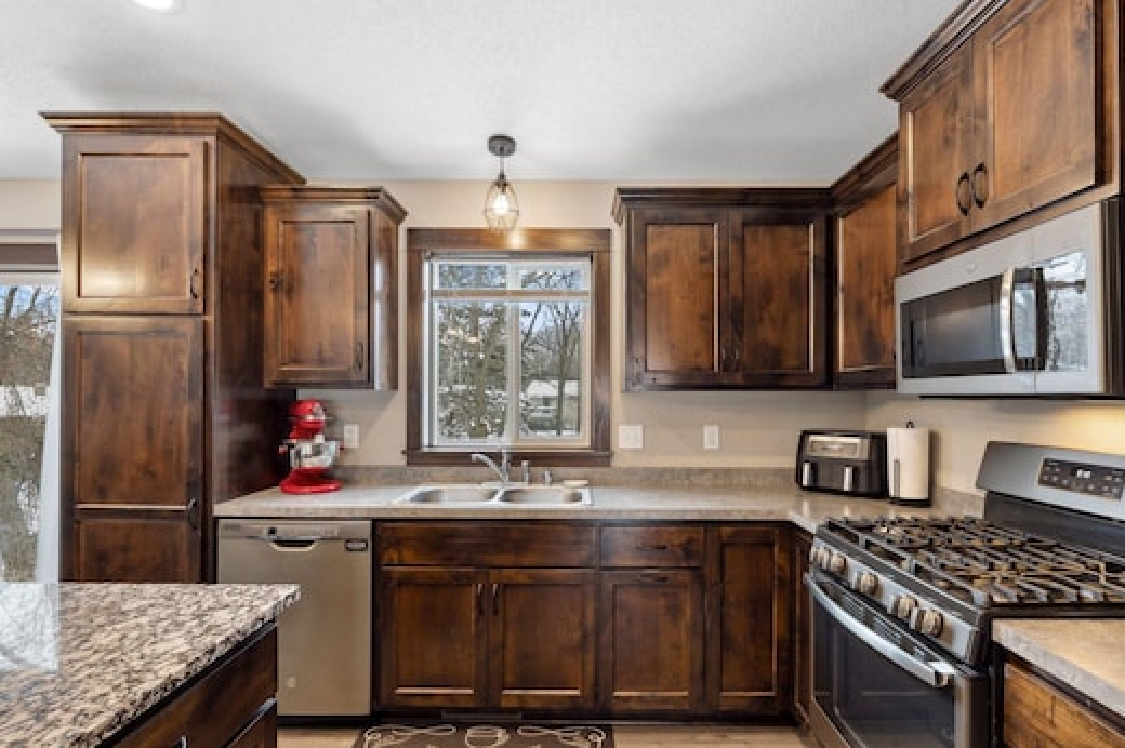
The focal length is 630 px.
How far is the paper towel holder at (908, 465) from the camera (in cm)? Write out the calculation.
Endpoints: (908, 424), (908, 504)
Real size ≈ 32.3 cm
Apparent size = 504 − 424 = 80 px
Distance from the camera = focal length × real size / apparent size = 630 × 32.3 / 80 = 254.4 cm
